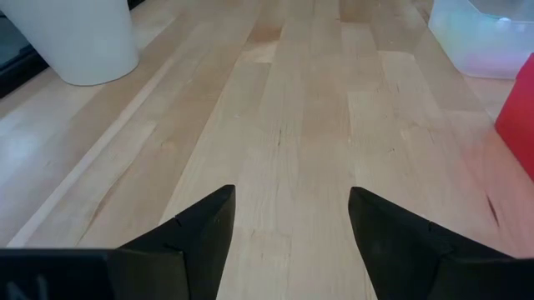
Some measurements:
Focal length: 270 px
- fingertips—the white pot at <77, 30> distance?
- Something like 29.9 centimetres.
